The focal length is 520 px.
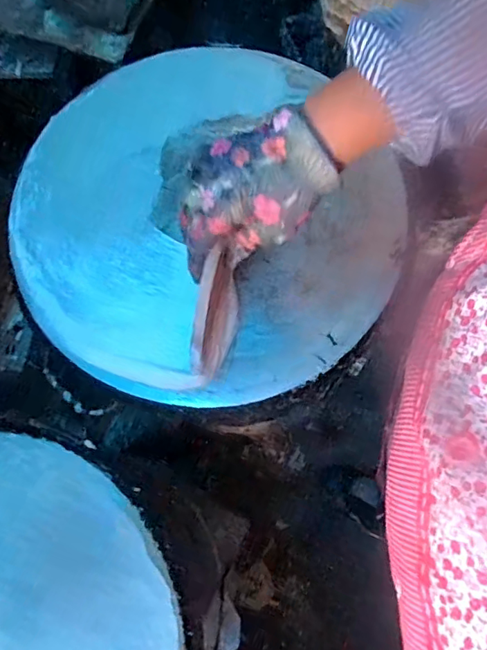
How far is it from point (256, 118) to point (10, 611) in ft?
1.560

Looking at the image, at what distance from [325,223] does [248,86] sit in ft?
0.550

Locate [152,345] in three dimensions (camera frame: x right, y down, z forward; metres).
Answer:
(-0.078, 0.018, 0.454)

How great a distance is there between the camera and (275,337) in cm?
45.9

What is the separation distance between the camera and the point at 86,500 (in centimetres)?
42.9

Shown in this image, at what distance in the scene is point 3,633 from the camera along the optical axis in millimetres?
394

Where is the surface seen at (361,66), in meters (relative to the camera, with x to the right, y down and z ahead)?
(0.074, -0.162, 0.328)

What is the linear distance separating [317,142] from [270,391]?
21.2 cm

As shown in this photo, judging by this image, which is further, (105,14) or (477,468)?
(105,14)

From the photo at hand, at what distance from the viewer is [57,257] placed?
491 mm

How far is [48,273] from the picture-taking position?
0.488 metres

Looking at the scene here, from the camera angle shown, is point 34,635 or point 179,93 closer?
point 34,635

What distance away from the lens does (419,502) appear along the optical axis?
0.816ft

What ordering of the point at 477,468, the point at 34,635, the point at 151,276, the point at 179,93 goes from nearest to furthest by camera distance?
the point at 477,468, the point at 34,635, the point at 151,276, the point at 179,93

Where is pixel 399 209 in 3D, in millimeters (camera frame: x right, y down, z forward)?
(149, -110, 493)

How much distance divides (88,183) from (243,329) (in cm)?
20.8

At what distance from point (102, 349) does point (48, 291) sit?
0.079 m

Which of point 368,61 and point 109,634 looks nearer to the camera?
point 368,61

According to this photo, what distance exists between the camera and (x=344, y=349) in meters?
0.462

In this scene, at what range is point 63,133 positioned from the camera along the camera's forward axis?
52.4 cm

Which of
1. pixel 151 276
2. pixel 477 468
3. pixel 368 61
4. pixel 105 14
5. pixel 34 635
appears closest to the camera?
pixel 477 468

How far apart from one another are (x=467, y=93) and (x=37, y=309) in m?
0.386

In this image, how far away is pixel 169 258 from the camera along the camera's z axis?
0.476 m
